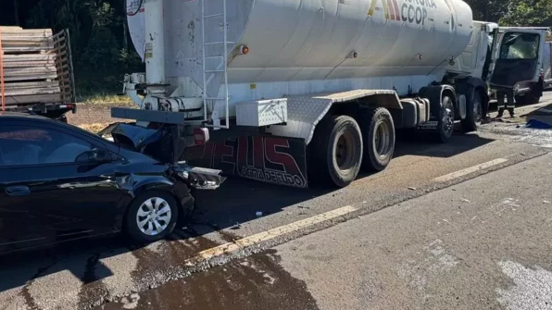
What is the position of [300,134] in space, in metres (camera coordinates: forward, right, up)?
(6.34, 0.29, 0.29)

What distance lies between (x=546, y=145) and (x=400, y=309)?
8112mm

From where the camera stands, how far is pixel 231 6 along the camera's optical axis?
552 cm

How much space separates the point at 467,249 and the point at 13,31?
25.6 feet

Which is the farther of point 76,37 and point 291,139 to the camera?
point 76,37

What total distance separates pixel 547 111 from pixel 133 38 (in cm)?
1388

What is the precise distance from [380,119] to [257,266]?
4430 mm

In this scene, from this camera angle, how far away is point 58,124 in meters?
3.90

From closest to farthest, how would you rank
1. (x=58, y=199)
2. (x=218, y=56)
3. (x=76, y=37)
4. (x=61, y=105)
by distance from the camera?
(x=58, y=199) < (x=218, y=56) < (x=61, y=105) < (x=76, y=37)

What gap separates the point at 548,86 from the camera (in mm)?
26765

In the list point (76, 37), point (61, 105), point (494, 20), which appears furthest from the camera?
point (494, 20)

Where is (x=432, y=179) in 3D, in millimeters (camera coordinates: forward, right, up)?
(7494, 2251, -313)

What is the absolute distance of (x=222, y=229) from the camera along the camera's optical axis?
16.6 feet

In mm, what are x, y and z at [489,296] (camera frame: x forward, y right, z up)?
(3963, 1548, -1035)

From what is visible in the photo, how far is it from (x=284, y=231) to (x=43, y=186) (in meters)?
2.51

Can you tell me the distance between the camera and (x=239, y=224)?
5.22m

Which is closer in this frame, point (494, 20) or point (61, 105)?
point (61, 105)

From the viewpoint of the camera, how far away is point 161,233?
466cm

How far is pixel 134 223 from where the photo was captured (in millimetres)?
4382

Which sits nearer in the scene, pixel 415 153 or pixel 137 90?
pixel 137 90

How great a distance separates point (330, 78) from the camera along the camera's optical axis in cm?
778

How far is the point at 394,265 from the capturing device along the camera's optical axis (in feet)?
14.5

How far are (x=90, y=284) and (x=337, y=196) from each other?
3.67m
